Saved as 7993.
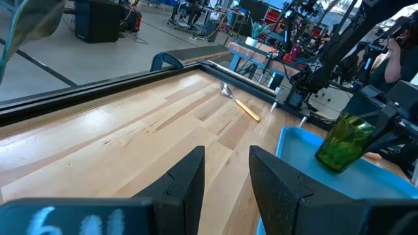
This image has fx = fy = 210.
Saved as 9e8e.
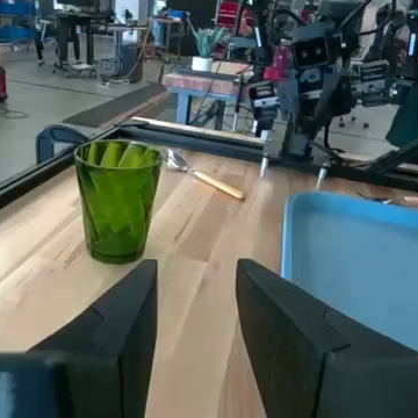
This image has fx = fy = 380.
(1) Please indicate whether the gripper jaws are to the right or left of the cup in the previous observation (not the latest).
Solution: Left
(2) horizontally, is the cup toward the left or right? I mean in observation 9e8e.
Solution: Left
